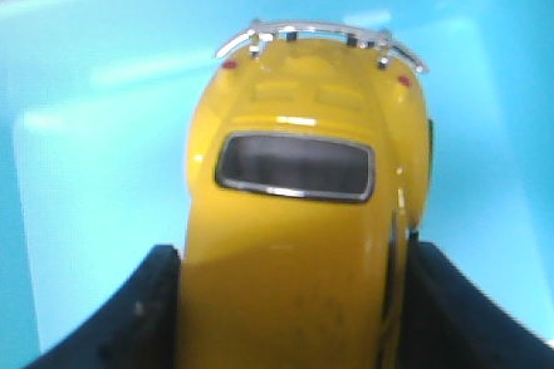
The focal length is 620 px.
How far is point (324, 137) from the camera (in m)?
0.10
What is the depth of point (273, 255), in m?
0.10
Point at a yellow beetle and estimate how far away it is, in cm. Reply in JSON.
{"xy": [310, 147], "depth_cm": 10.4}
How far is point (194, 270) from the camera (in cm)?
10.0
